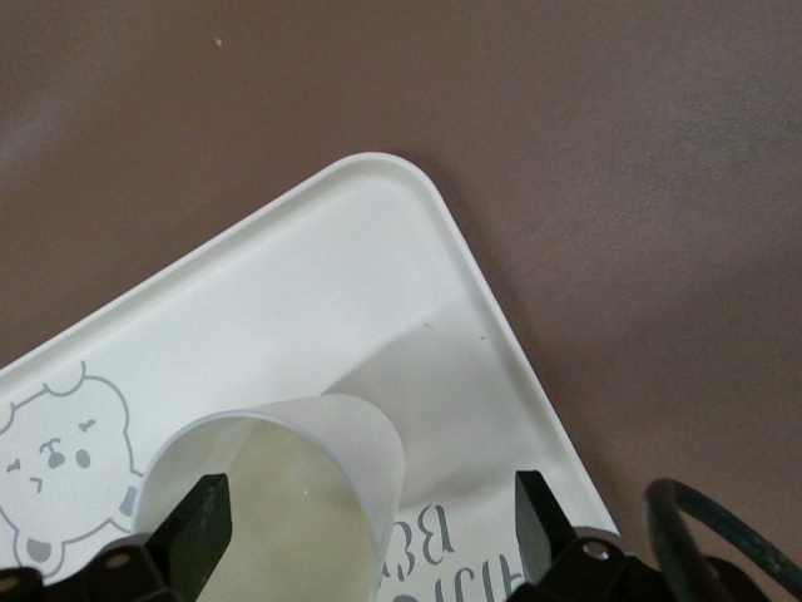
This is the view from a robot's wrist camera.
- tray (x, y): (375, 251)
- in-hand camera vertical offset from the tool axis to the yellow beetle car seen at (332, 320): not in the image
